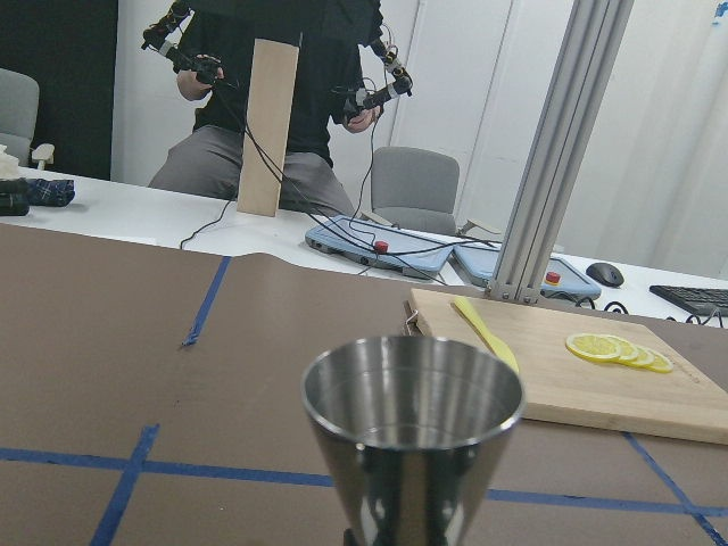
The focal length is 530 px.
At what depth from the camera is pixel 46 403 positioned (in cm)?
37.3

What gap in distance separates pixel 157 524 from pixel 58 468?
3.06 inches

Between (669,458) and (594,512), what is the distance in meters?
0.13

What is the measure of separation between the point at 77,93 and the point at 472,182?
5.974ft

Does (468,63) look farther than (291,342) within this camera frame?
Yes

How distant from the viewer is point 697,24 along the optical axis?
243.0 centimetres

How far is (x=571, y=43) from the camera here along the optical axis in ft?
2.06

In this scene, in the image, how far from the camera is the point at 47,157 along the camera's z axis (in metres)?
2.02

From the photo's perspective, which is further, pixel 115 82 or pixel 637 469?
pixel 115 82

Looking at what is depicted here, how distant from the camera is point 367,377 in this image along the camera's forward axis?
138 mm

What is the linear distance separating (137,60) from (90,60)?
184 mm

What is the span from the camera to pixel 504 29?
2432 mm

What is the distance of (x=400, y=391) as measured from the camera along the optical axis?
0.14 m

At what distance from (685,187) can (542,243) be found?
2200 mm

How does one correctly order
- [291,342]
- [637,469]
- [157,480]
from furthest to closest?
[291,342] > [637,469] > [157,480]

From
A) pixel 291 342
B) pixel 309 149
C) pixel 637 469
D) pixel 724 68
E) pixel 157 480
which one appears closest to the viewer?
pixel 157 480

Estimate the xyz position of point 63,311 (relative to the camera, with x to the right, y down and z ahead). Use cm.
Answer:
(-28.2, 3.3, 49.4)

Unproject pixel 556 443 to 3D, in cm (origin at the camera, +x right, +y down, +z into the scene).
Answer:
(16.2, 14.1, 44.6)

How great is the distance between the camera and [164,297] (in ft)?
1.84

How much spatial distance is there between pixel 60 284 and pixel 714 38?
2849mm

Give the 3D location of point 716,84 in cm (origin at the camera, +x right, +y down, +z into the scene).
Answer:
(157.4, -85.7, 235.5)

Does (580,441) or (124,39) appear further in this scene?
(124,39)

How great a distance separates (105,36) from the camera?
2.13 meters
